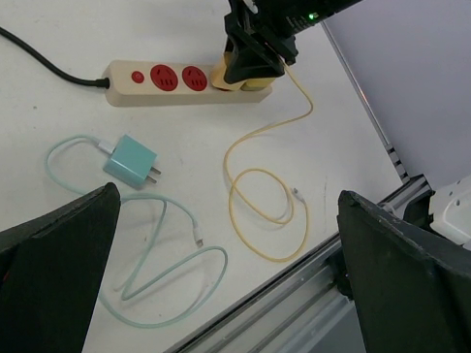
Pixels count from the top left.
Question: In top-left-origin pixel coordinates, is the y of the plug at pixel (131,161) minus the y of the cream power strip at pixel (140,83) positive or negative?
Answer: positive

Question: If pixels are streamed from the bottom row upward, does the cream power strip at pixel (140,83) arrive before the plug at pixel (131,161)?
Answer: no

